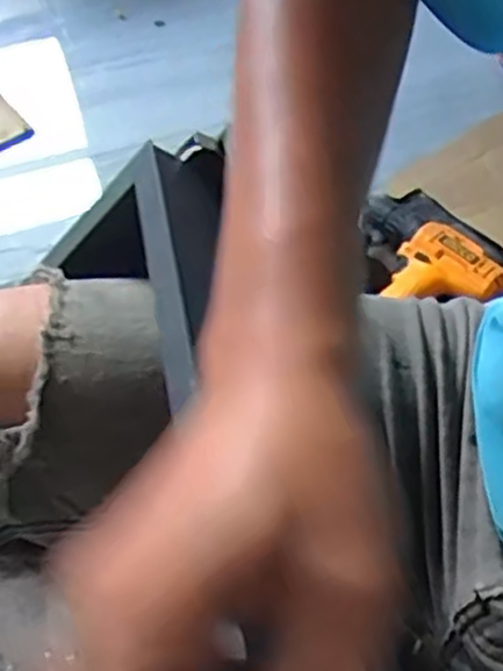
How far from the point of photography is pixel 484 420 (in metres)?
0.35

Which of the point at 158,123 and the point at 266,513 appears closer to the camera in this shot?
the point at 266,513

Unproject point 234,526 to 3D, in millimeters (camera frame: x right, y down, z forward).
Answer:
(-4, 45, 196)

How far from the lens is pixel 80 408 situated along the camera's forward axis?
15.39 inches

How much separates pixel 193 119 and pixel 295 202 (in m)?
0.90

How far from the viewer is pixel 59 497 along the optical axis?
0.40m

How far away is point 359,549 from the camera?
195 millimetres

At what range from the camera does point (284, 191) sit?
0.26 m

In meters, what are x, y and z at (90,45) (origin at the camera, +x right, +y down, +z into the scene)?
(-0.242, -0.436, 1.222)

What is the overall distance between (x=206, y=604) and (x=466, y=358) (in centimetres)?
26.9

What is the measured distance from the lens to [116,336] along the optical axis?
403mm

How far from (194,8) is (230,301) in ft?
3.70

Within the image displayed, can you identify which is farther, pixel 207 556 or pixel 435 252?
pixel 435 252

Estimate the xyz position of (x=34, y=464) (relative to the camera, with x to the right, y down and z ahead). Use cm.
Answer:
(-10.1, 6.0, 39.0)

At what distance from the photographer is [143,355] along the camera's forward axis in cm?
40.0

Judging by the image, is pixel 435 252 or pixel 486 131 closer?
pixel 435 252

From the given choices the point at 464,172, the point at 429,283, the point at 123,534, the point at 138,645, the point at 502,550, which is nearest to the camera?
the point at 138,645

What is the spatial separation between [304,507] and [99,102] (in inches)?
40.29

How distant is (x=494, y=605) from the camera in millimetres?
337

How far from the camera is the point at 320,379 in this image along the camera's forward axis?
0.22 m

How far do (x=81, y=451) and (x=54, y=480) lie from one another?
0.062 feet

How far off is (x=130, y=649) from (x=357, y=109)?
8.18 inches

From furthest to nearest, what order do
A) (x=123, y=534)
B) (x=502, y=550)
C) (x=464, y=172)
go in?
(x=464, y=172), (x=502, y=550), (x=123, y=534)
